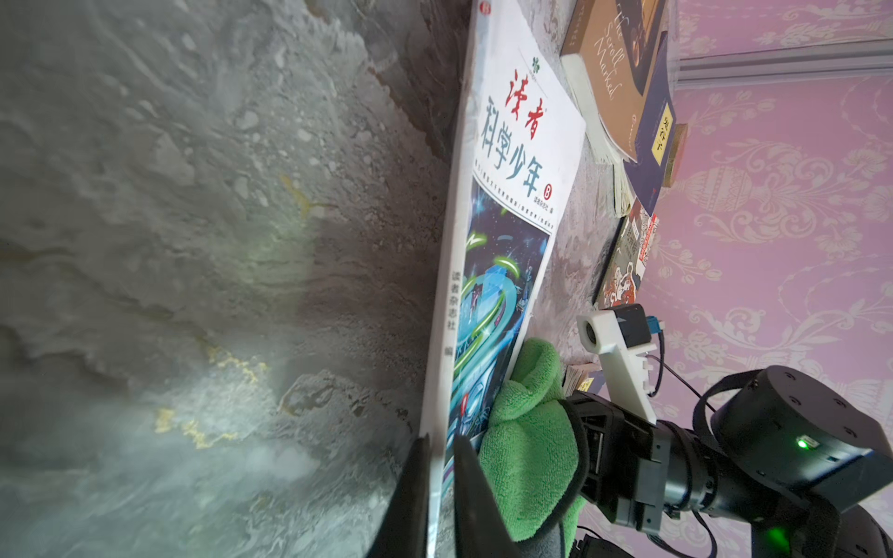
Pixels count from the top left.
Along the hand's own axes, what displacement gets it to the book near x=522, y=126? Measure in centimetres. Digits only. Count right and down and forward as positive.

4.8, -7.7, 14.3

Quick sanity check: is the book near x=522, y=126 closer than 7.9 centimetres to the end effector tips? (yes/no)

no

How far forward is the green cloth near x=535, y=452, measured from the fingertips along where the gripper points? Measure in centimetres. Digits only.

8.5

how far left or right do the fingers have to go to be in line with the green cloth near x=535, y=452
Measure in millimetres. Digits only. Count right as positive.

66

